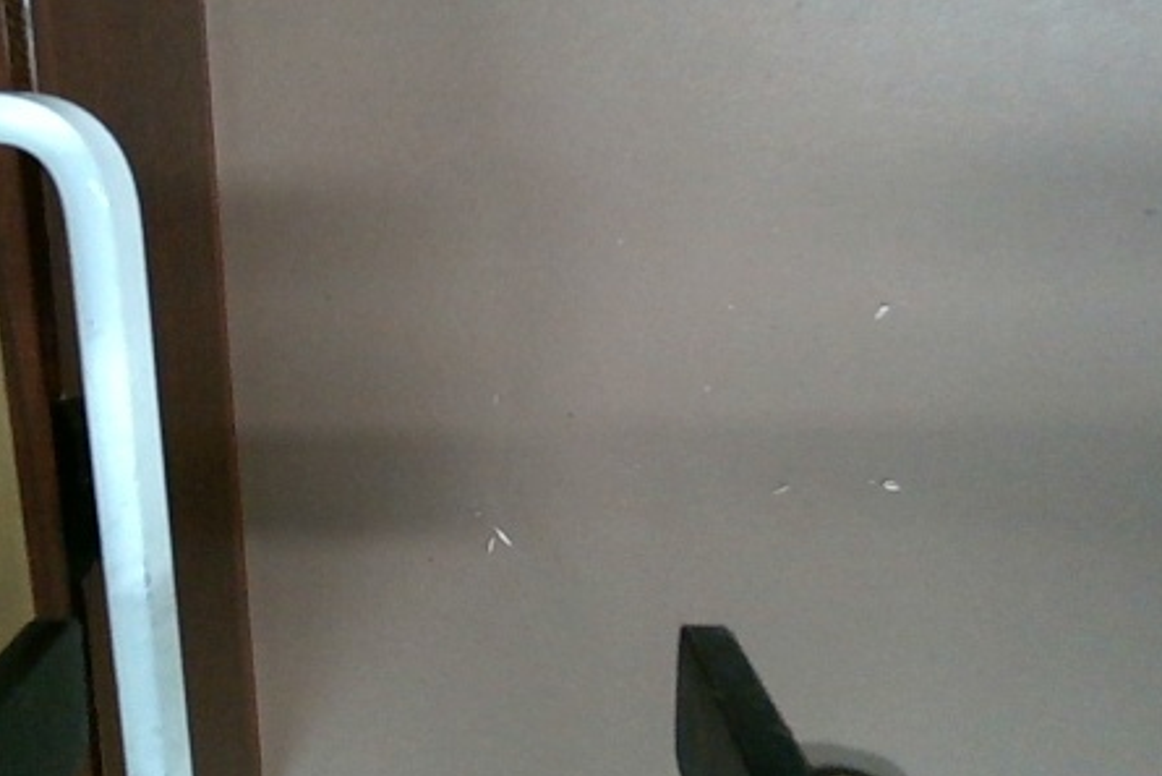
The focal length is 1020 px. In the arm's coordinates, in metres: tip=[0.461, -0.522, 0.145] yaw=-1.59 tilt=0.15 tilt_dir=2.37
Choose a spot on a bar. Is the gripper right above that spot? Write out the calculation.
Bar: pixel (126, 529)
Spot straight below the gripper: (460, 404)
Gap right in the picture ≈ -0.040 m
Gap up in the picture ≈ 0.027 m (as if seen from straight overhead; perspective puts the point's pixel below the landing spot)
Picture right, in the arm's axes = (cos(yaw), sin(yaw)) = (cos(-1.59), sin(-1.59)) = (-0.019, -1.000)
Picture up, in the arm's axes = (-sin(yaw), cos(yaw)) = (1.000, -0.019)
Move = gap right × picture right + gap up × picture up = -0.040 × (-0.019, -1.000) + 0.027 × (1.000, -0.019) = (0.028, 0.039) m
Target = tip + move = (0.461, -0.522) + (0.028, 0.039) = (0.489, -0.483) m
Length of the move = √(0.028² + 0.039²) = 0.048 m
Lined up (within 0.02 m)? 0.048 ≥ 0.02, so no
